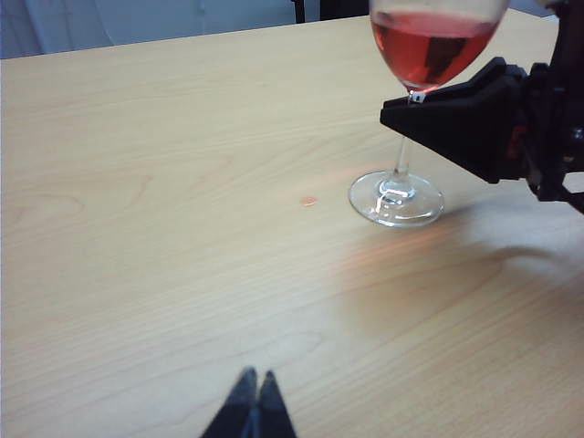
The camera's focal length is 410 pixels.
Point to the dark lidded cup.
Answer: There isn't a dark lidded cup in this view.
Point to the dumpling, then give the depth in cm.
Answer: I can't see the dumpling here.
